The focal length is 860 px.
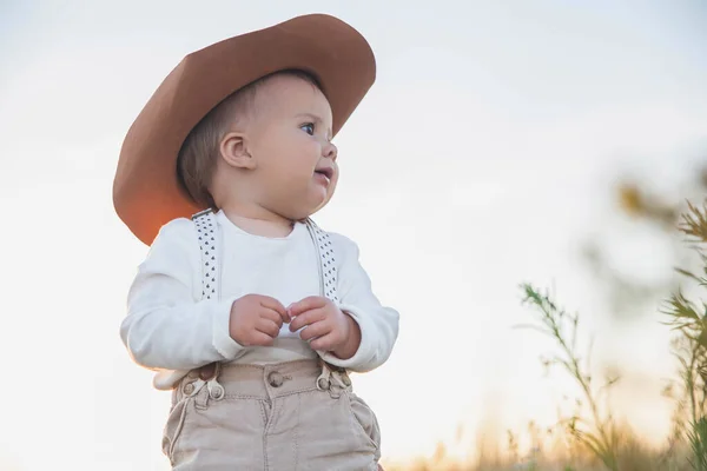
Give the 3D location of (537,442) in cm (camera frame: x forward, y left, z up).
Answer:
(330, -70, -79)

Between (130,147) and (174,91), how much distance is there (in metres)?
0.30

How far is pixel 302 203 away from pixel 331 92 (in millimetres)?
534

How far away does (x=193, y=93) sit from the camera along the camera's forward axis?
274 centimetres

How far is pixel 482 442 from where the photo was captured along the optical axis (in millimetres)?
3543

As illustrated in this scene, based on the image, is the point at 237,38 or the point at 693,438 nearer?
the point at 693,438

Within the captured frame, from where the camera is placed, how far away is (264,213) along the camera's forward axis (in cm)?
273

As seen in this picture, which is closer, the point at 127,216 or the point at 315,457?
the point at 315,457

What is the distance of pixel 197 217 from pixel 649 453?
1459mm

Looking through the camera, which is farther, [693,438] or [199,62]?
[199,62]

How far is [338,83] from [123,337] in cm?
117

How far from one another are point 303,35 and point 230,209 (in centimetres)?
62

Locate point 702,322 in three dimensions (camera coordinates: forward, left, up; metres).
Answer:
(1.98, -0.80, -0.20)

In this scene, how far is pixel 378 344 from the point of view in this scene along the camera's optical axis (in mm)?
2543

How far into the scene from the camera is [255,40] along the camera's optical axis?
2.75m

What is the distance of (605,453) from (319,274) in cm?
96

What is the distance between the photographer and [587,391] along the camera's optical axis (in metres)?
2.34

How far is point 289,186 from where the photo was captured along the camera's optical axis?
268 centimetres

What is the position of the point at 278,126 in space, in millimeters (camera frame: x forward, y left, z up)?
(2727, 236, 344)

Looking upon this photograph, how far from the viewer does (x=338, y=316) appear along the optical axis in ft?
7.87

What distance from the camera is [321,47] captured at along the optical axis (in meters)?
2.89
